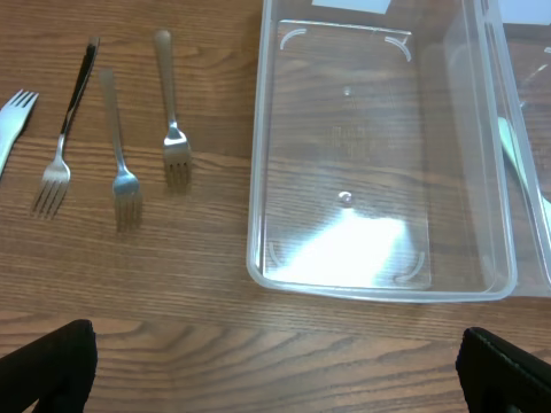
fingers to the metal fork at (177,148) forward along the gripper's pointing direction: 0.276 m
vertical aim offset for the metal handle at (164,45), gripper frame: up 0.053 m
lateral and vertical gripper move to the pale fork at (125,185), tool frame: left 0.143 m; down 0.062 m
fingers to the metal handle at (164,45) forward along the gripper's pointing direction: 0.360 m
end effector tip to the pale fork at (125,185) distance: 0.293 m
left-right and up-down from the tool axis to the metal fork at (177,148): left 0.098 m; down 0.035 m
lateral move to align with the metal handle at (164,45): left 0.122 m
